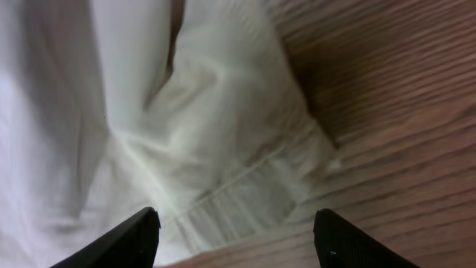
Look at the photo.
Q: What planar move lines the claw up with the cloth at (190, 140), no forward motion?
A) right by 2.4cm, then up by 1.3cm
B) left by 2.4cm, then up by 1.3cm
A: B
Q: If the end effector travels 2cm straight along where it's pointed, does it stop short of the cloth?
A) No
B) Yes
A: B
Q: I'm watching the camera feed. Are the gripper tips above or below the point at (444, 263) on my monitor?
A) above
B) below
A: A
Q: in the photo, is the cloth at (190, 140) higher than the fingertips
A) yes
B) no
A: A
